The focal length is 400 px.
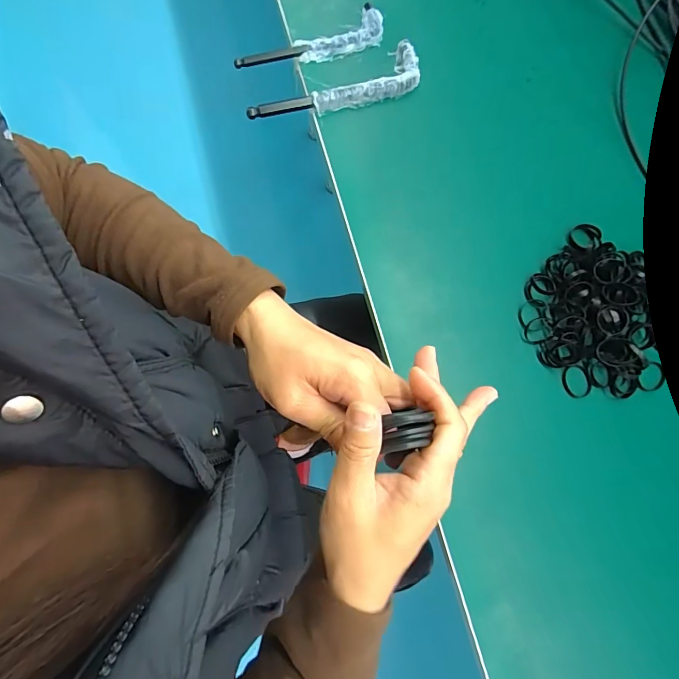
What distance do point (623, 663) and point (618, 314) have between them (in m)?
0.28

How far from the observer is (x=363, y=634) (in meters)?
0.22

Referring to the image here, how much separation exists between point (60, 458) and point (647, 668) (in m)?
0.45

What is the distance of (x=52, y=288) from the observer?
10.7 centimetres

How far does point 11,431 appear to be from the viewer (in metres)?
0.13

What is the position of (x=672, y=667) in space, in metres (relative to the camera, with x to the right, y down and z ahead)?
(0.267, 0.264, 0.325)

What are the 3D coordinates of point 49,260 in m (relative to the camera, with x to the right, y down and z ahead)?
(-0.076, -0.021, 0.106)

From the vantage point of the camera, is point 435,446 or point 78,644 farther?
point 435,446

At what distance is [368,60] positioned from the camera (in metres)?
0.42

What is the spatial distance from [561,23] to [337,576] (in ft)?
1.90

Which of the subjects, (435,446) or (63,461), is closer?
(63,461)

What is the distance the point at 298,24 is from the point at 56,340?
0.46 m

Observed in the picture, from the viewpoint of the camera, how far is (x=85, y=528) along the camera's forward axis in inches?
6.67

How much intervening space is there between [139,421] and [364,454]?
0.382ft

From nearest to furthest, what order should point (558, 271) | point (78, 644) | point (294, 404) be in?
point (78, 644)
point (294, 404)
point (558, 271)

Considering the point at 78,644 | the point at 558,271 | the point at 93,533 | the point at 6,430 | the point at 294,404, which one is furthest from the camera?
the point at 558,271

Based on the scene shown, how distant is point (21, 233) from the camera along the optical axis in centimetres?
10.2

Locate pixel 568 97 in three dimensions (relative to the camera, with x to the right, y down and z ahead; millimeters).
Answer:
(243, -257, 430)

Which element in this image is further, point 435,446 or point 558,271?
point 558,271

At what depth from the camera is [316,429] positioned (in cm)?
24.3

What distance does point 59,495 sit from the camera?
0.16m

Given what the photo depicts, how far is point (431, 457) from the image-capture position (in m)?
0.22

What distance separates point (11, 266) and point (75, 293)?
0.048 feet
